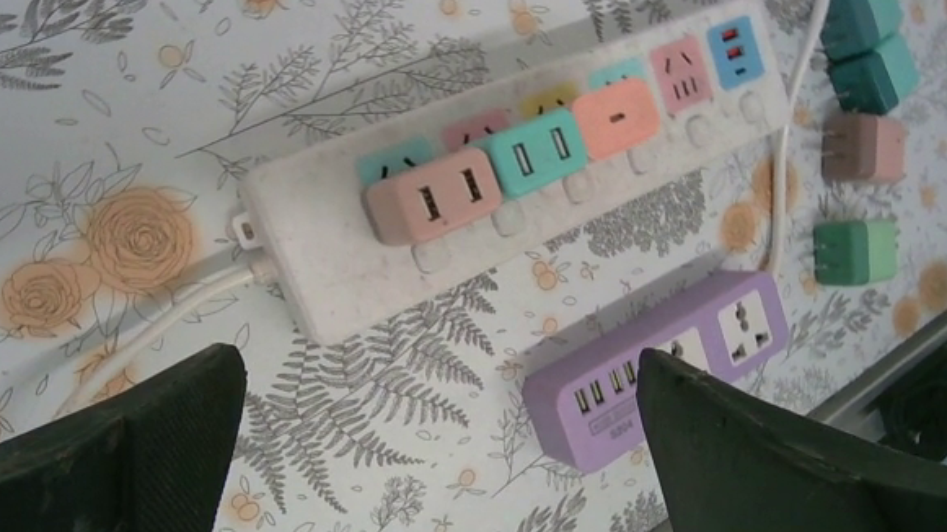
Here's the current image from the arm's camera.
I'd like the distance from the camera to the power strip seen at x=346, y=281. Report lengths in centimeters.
26.4 cm
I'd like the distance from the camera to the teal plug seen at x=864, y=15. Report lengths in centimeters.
39.3 cm
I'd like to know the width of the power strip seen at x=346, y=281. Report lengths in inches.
3.0 in
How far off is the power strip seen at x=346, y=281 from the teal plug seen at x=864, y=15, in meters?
0.369 m
